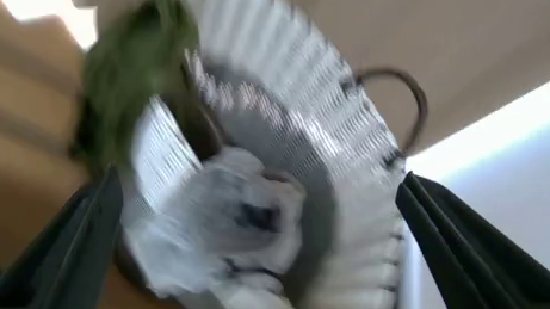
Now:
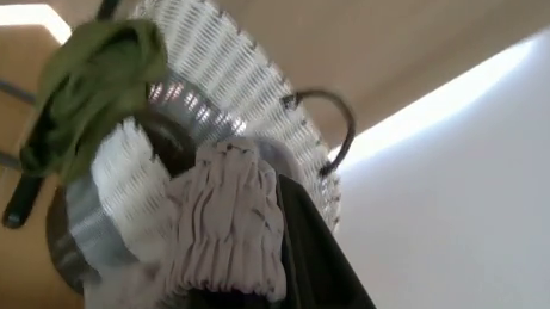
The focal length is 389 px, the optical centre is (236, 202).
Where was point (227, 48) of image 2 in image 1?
[280, 34]
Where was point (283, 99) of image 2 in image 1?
[342, 83]
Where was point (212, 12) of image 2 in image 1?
[265, 0]
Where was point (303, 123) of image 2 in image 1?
[367, 108]
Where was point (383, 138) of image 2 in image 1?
[482, 136]
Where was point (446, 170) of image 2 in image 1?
out of view
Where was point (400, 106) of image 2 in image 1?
[502, 97]
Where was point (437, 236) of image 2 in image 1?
out of view
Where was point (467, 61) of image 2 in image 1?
out of view
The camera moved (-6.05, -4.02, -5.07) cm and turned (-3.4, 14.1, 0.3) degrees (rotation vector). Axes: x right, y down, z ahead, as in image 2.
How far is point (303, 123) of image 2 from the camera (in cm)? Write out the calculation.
Match in image 1: (367, 108)
Lens distortion: small
Without the rotation = (367, 108) rotated by (3.4, -14.1, -0.3) degrees = (267, 88)
Parallax in x = 267 - 303 = -36 px
Pixels from centre = 267 - 236 = 31 px
Depth = (focal length × move right - pixels from centre × move ahead) / parallax = (389 × (-6.05) - 31 × (-5.07)) / (-36) = (-2353.45 - (-157.17)) / (-36) = -2196.28 / (-36) = 61.0 cm
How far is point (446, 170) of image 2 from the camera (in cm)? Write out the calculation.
Match in image 1: out of view, so can't triangulate
Depth ≈ 89.8 cm
